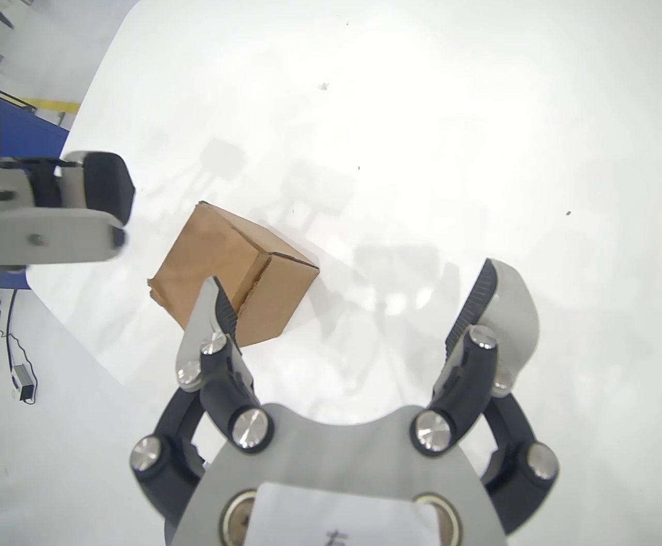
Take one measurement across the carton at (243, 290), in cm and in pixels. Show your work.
Physical size ~ 11.4 cm
Opposite edges: (172, 245), (289, 320)
Size in the image = sqrt((289 - 172)**2 + (320 - 245)**2) = 139 px
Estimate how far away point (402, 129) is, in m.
0.232
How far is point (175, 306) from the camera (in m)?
0.166
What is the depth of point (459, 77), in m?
0.223
